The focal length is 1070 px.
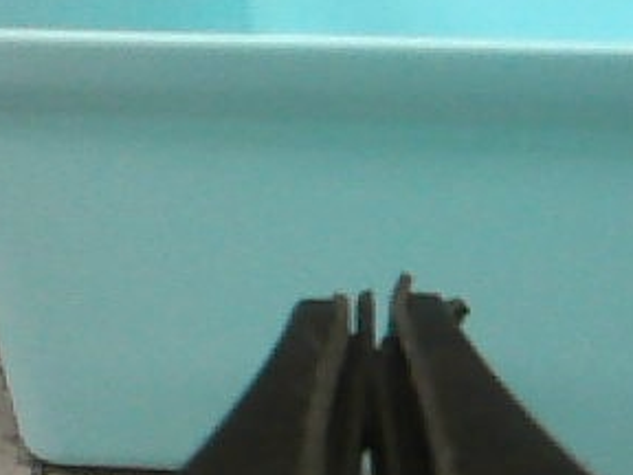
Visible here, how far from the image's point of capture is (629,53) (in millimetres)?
178

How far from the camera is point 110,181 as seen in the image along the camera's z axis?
0.203m

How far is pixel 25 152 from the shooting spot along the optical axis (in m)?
0.202

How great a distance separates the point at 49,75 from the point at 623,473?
0.459 ft

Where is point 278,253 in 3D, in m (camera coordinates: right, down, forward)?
(-0.007, 0.003, 0.208)

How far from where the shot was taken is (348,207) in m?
0.201

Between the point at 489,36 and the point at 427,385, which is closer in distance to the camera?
the point at 427,385

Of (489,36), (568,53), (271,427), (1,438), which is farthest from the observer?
(489,36)

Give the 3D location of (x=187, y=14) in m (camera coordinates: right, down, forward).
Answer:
(-0.048, -0.082, 0.394)

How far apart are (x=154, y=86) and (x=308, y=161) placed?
31 mm

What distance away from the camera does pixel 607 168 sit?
190 mm

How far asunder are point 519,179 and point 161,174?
0.066m

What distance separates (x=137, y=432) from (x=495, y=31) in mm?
309

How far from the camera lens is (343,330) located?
0.369ft

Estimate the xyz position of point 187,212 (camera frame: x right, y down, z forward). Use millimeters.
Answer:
(-24, -5, 205)

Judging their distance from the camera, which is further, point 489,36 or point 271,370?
point 489,36

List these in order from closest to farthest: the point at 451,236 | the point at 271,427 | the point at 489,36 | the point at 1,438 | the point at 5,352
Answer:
the point at 271,427
the point at 451,236
the point at 5,352
the point at 1,438
the point at 489,36

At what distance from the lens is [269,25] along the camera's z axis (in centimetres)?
49.8

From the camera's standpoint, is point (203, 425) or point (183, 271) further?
point (203, 425)

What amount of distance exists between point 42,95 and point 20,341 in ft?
0.189

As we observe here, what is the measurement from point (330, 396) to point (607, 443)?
0.141 meters

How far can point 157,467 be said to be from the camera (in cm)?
24.3

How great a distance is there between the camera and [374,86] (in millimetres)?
186
